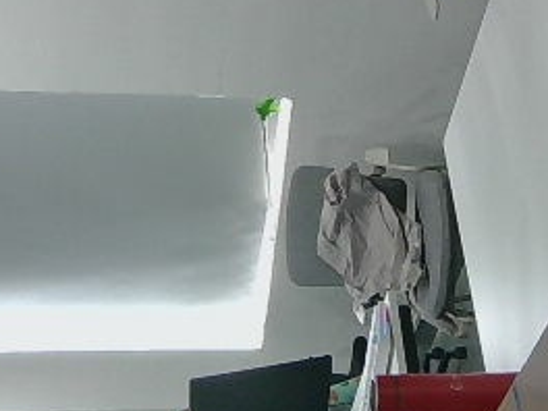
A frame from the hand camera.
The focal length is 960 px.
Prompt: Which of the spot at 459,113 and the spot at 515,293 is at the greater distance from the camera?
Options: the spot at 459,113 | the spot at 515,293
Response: the spot at 459,113

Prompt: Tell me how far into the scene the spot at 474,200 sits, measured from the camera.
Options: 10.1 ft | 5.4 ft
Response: 5.4 ft

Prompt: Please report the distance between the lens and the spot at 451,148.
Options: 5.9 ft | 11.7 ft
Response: 5.9 ft

